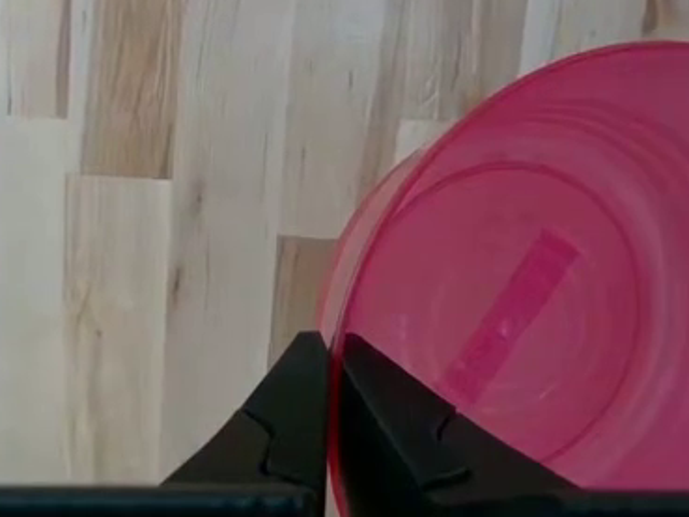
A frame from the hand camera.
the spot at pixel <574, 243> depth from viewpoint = 0.15 m
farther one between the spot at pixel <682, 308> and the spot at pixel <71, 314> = The spot at pixel <71, 314>
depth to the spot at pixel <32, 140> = 0.23 m
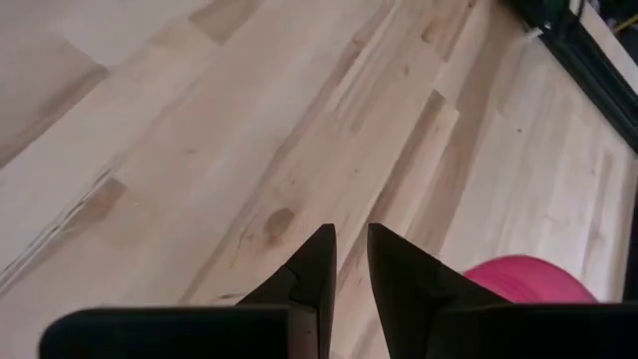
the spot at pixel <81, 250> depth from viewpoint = 0.20 m
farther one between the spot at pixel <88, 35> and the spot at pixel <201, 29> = The spot at pixel <201, 29>
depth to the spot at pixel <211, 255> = 0.23 m
